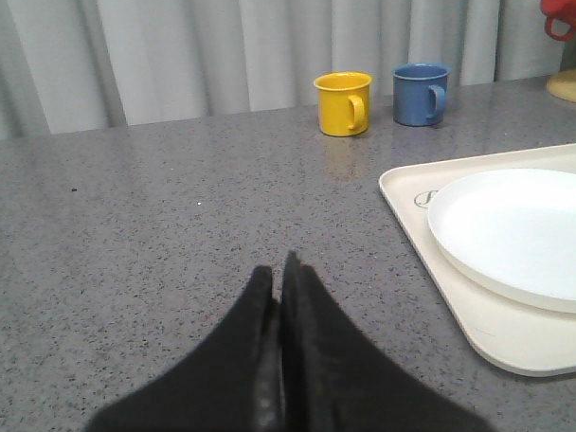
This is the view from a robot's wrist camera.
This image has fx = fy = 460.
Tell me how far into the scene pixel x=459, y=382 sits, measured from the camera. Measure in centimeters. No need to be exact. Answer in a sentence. The z-distance from the camera to pixel x=459, y=382 is 28 centimeters.
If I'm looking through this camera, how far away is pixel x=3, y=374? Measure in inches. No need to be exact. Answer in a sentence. Pixel x=3, y=374 is at a depth of 13 inches.
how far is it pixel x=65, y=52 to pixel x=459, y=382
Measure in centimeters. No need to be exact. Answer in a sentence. The vector from pixel x=65, y=52 to pixel x=459, y=382 has a length of 67 centimeters.
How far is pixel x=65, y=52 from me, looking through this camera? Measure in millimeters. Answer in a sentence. In this image, the depth of pixel x=65, y=52 is roughly 672 millimeters.
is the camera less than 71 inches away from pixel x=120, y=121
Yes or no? Yes.
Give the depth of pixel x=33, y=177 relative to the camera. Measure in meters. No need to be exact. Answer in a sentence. Along the camera's viewing axis, pixel x=33, y=177 is 0.60 meters out.
